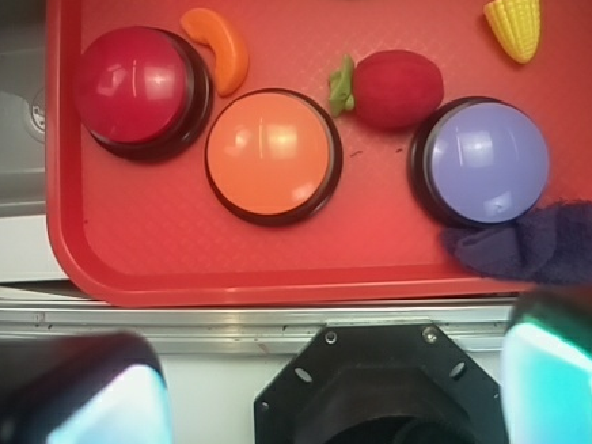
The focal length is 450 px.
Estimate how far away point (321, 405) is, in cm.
25.1
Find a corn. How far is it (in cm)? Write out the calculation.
Location: (516, 22)
Opposite edges: (495, 38), (540, 18)
Size in the image = √((540 − 495)² + (38 − 18)²) = 49 px
Actual size ≈ 3.0 cm
Distance = focal length × actual size / size in the image = 450 × 3.0 / 49 = 27.6 cm
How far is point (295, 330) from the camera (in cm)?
29.0
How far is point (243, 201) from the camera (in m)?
0.266
